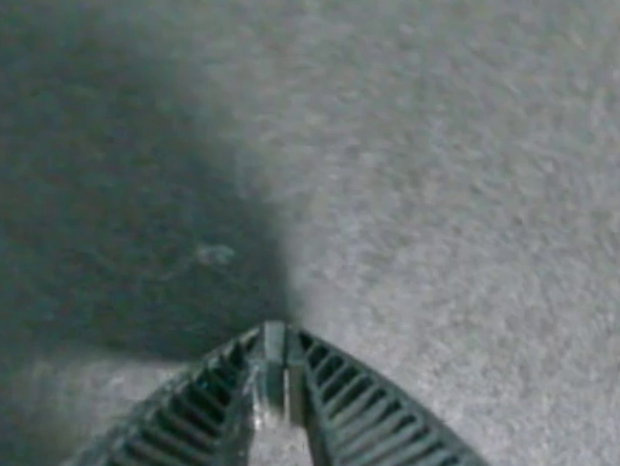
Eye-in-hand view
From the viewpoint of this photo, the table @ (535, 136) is 157 millimetres away.
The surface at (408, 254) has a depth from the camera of 157 millimetres.
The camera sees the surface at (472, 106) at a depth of 154 millimetres.
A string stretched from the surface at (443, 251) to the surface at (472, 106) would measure 35 millimetres.
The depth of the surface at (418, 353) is 159 millimetres.
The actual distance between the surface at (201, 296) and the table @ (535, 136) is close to 89 millimetres.
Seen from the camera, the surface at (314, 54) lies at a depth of 147 millimetres.
